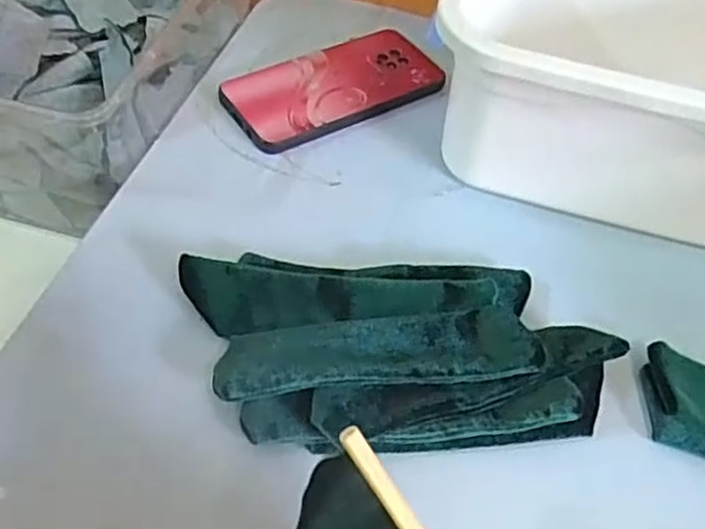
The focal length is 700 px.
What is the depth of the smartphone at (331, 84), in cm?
53.0
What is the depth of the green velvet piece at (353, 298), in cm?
41.4
